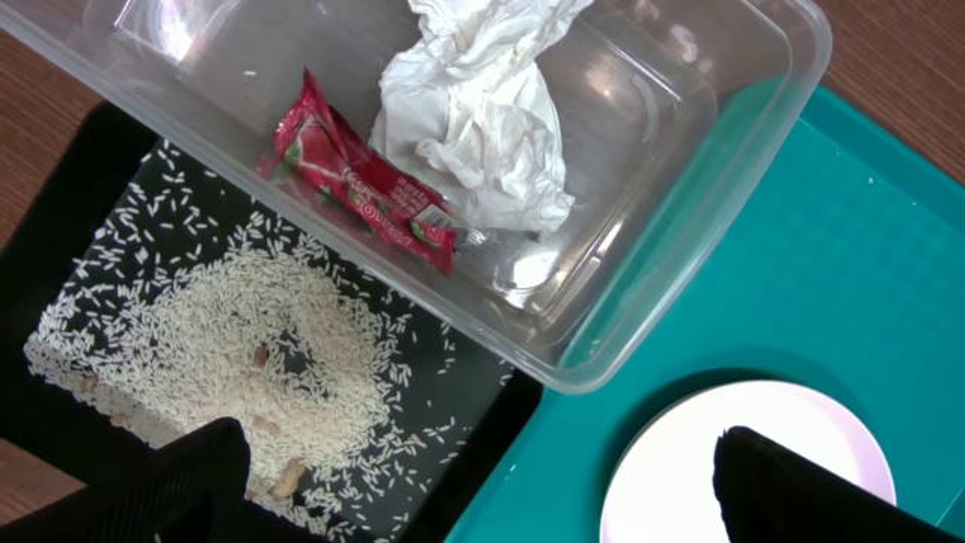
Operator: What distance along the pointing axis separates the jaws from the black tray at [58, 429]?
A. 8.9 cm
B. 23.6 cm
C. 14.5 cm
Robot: C. 14.5 cm
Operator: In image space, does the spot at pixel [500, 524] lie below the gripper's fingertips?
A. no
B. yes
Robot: B. yes
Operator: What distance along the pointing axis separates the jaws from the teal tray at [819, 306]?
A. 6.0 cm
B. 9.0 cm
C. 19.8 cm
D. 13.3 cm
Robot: C. 19.8 cm
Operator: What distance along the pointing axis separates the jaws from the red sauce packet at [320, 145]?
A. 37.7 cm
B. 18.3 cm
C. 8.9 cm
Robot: B. 18.3 cm
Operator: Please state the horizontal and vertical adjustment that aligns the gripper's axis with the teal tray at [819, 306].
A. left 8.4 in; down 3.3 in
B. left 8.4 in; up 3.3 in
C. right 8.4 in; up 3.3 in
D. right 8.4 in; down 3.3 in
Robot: D. right 8.4 in; down 3.3 in
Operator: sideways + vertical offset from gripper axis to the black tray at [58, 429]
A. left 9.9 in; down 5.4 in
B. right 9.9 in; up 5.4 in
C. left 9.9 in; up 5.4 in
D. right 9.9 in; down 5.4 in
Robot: A. left 9.9 in; down 5.4 in
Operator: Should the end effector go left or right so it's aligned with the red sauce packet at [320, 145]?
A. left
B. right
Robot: A. left
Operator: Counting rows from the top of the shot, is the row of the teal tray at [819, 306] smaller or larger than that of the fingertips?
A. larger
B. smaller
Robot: B. smaller
